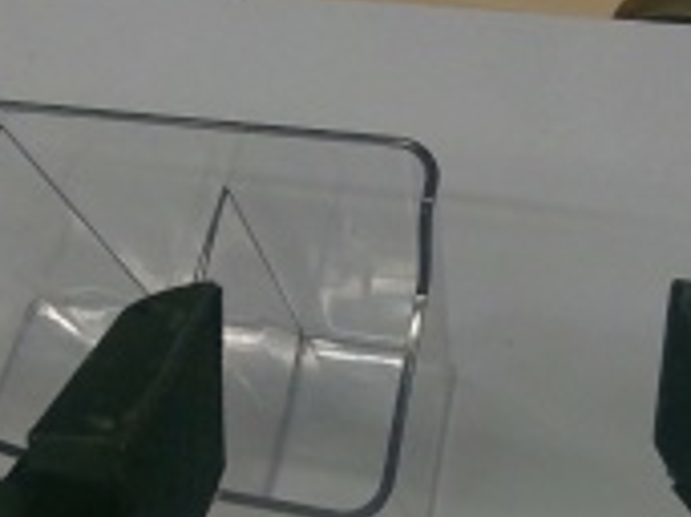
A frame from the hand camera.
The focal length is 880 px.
**depth from camera for point [422, 208]
(in mm) No need to be exact.**
roughly 258 millimeters

**From this vantage point, how far off is point [434, 280], in mm? No need to be exact.**
roughly 247 millimeters

**How far is point [349, 345] away from point [18, 353], in mm? No need to be exact.**
roughly 99 millimeters

**Can you tell how far point [612, 341] is from the camera, in mm? No need to be exact.**
roughly 231 millimeters

